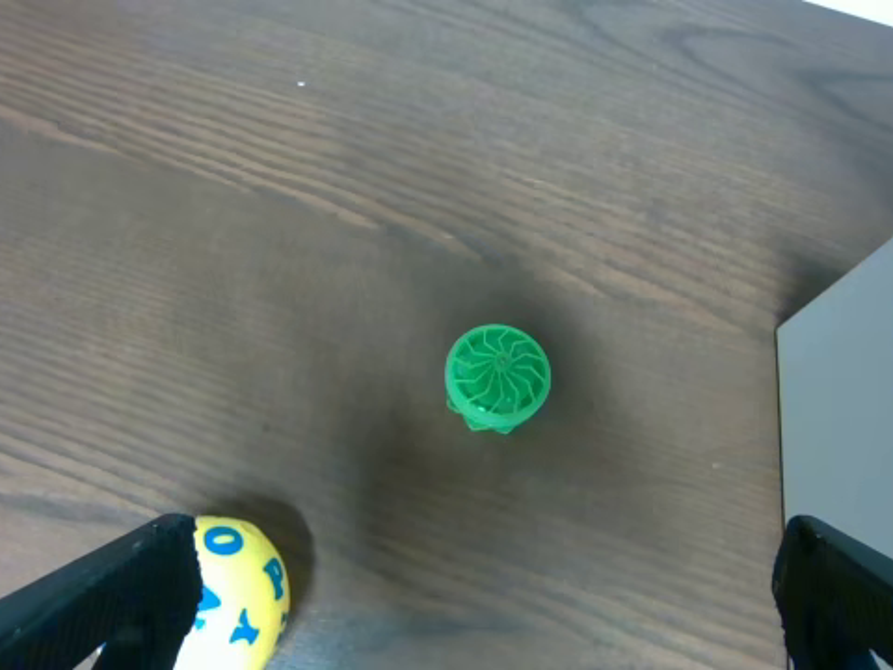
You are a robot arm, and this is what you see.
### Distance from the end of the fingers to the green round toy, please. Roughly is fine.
Approximately 201 mm

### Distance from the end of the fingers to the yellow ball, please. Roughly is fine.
Approximately 151 mm

